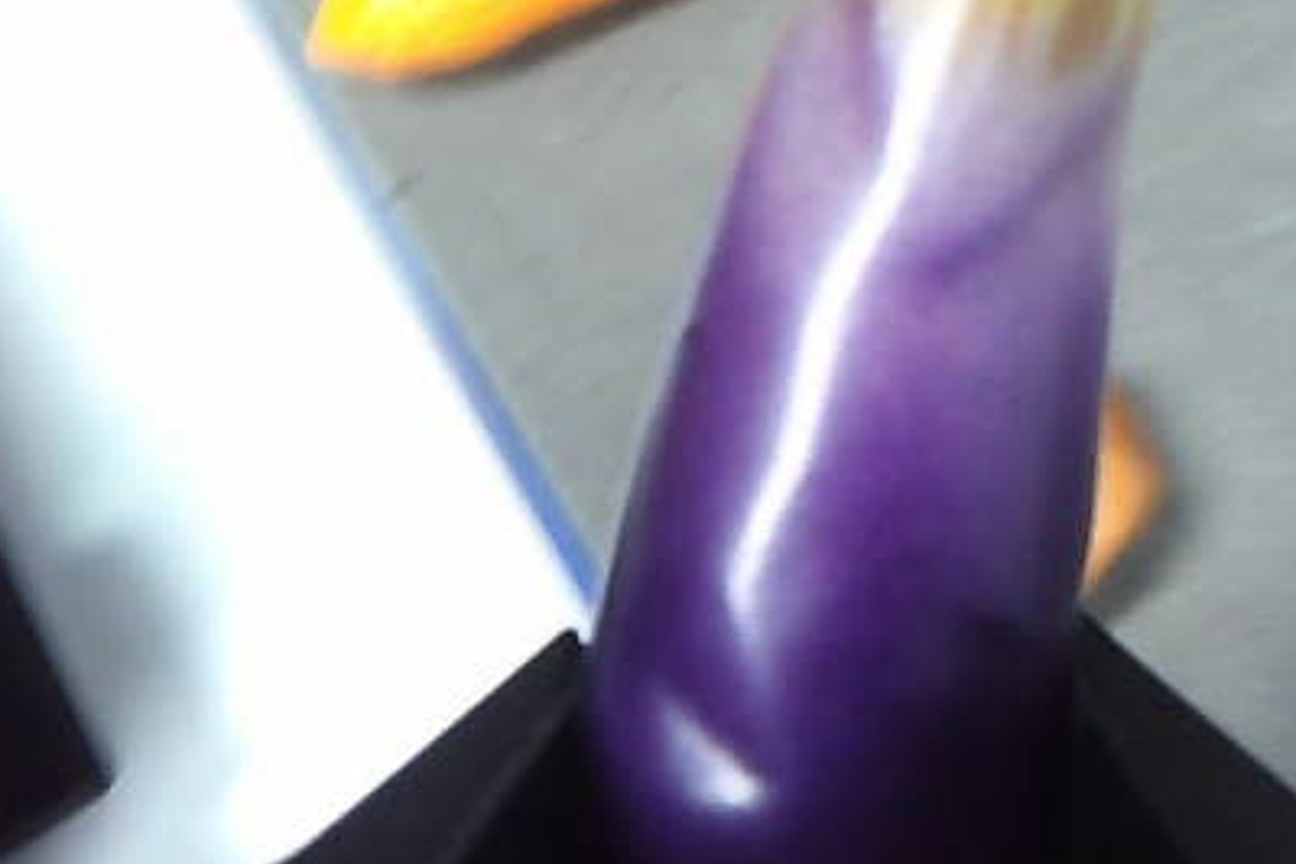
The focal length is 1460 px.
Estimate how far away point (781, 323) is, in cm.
9.4
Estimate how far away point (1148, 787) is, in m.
0.090
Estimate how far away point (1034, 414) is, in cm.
9.5
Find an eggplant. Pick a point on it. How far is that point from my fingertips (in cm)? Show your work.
Where the fingertips would meet: at (823, 672), depth ~ 12.3 cm
Eggplant: at (833, 648), depth ~ 9.0 cm
Forward = object depth - fingertip depth = 9.0 - 12.3 = -3.3 cm
Right of the fingertips ~ 0.0 cm
Down from the fingertips ~ -0.9 cm
Total distance = sqrt(forward**2 + right**2 + down**2) = sqrt((-3.3)**2 + 0.0**2 + (-0.9)**2) = 3.4 cm
